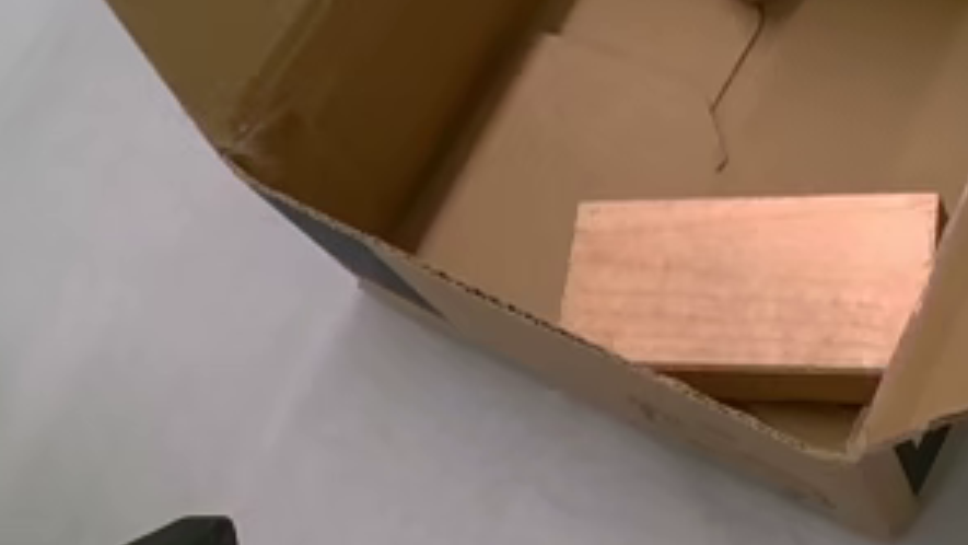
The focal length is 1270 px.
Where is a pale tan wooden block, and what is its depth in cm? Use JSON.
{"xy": [759, 297], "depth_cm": 41.5}
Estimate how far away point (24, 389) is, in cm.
55.5
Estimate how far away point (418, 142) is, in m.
0.508
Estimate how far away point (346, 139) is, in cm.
47.1
